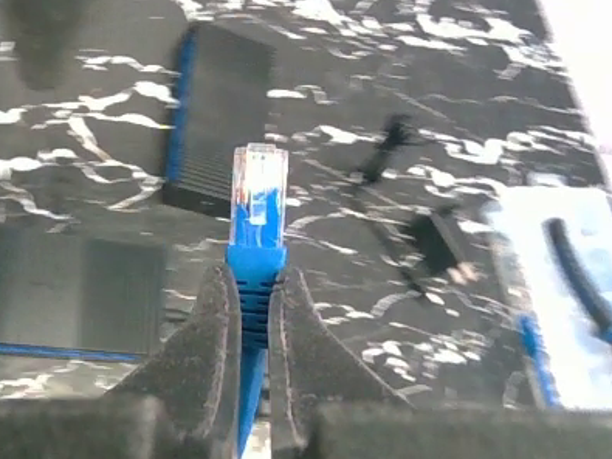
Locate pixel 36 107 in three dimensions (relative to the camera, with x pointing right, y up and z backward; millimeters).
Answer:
(-174, 78, -419)

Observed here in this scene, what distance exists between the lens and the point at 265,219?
147 mm

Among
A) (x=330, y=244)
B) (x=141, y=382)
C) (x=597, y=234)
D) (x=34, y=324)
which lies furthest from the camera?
(x=597, y=234)

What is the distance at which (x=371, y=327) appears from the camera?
50.7cm

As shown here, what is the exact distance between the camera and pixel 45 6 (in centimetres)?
19.7

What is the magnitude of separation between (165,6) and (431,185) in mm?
270

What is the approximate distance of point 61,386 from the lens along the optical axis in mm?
375

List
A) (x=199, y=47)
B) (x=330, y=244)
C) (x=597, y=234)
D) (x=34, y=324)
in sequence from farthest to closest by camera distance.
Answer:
1. (x=597, y=234)
2. (x=330, y=244)
3. (x=199, y=47)
4. (x=34, y=324)

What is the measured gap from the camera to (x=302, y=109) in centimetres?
54.3

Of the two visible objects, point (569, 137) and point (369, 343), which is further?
point (569, 137)

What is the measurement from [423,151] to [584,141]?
0.249 metres

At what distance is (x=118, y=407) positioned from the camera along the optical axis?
3.4 centimetres

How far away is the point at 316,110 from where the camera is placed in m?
0.550

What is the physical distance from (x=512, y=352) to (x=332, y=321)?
0.181 m

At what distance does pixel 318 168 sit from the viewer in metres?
0.530

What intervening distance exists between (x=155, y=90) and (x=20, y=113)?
9.8cm

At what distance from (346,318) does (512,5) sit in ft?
1.538

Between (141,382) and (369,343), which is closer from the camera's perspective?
(141,382)

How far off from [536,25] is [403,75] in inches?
10.01

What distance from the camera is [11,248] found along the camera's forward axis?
1.176 ft

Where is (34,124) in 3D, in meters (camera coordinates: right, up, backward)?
(-0.173, 0.067, -0.415)

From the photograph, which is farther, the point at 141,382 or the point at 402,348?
the point at 402,348

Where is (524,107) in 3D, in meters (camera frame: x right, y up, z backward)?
(0.228, 0.128, -0.711)
